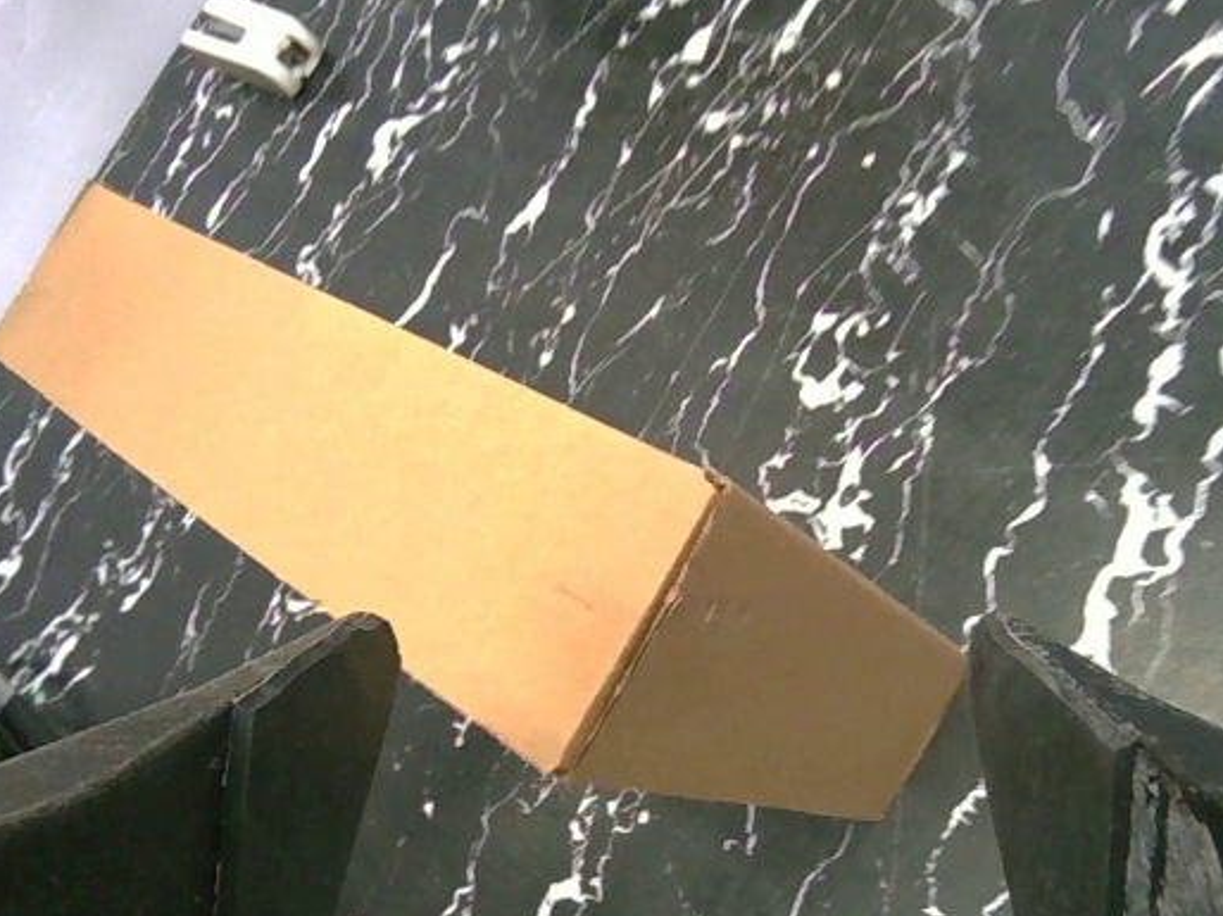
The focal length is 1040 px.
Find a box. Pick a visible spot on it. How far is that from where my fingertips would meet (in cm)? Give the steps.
Where the fingertips would meet: at (675, 637), depth ≈ 14.9 cm
Box: at (626, 617), depth ≈ 18.4 cm
Ahead = object depth − fingertip depth = 18.4 − 14.9 = 3.5 cm
Right of the fingertips ≈ -1.1 cm
Down from the fingertips ≈ 0.1 cm
Distance = √(ahead² + right² + down²) = √(3.5² + (-1.1)² + 0.1²) = 3.7 cm
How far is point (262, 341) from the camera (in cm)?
25.1
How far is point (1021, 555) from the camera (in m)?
0.343
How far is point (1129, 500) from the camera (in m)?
0.334
